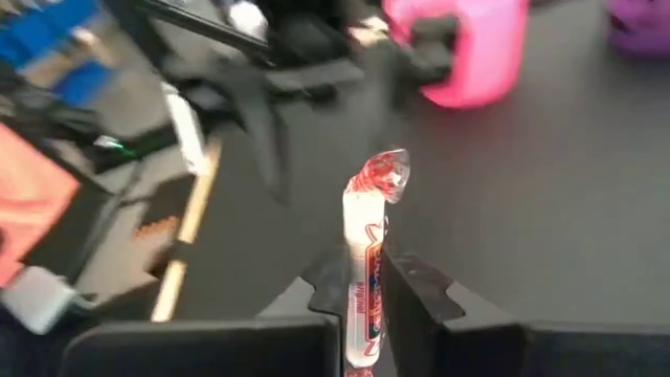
- the thin pinkish-white candy stick at x=365, y=241 lateral displacement: 0.002 m to the left
